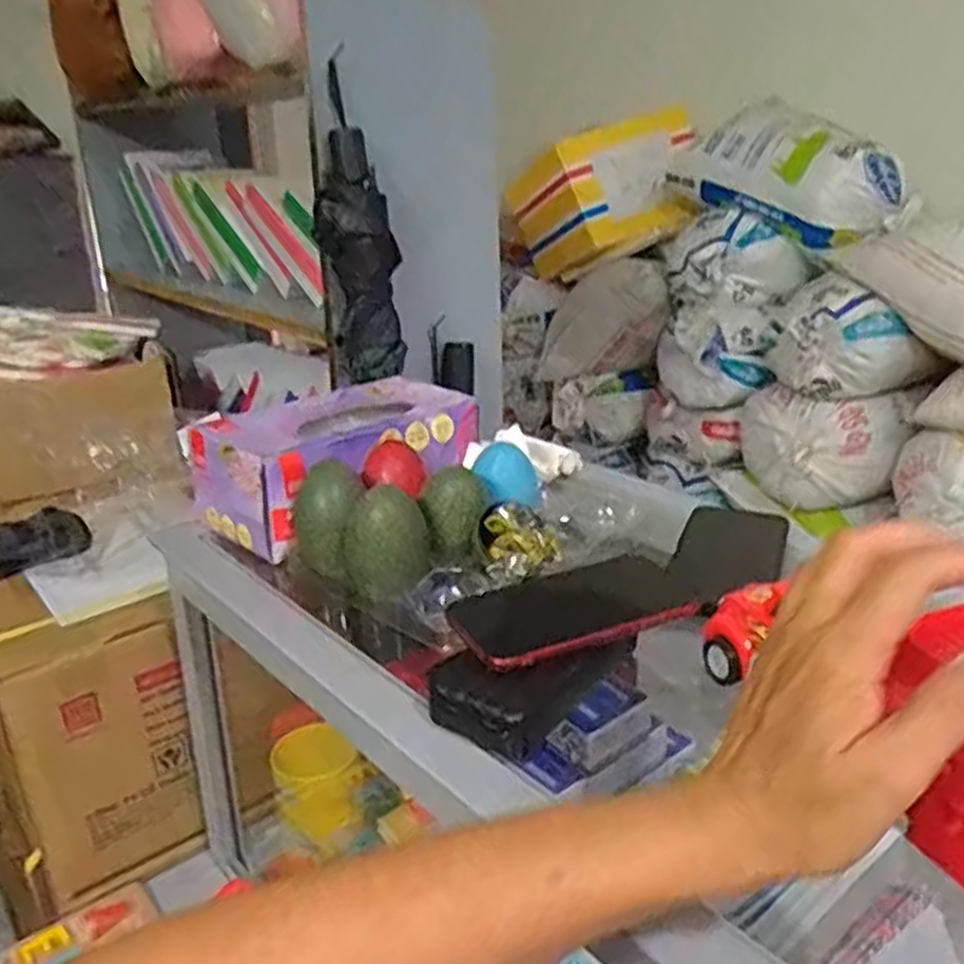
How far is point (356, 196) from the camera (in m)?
0.807
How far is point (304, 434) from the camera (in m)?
0.724
